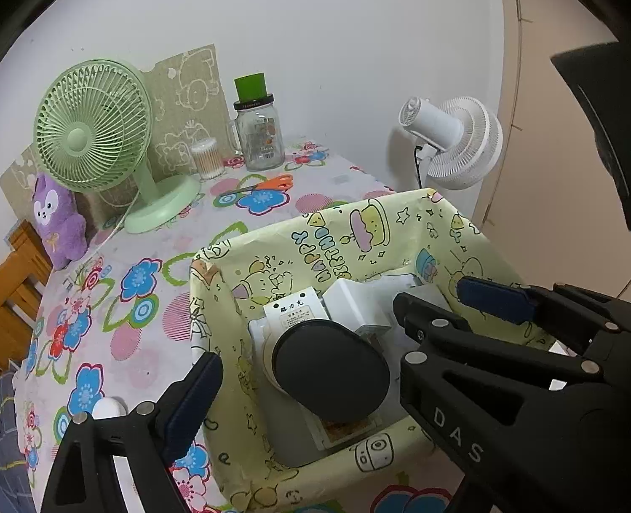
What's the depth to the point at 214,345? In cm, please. 12.8 cm
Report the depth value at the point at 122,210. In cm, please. 47.0 cm
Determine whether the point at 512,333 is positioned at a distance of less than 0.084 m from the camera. no
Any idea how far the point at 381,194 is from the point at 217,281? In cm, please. 28.6 cm
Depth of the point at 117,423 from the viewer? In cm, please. 5.5 cm
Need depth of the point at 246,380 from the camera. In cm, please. 14.9 cm
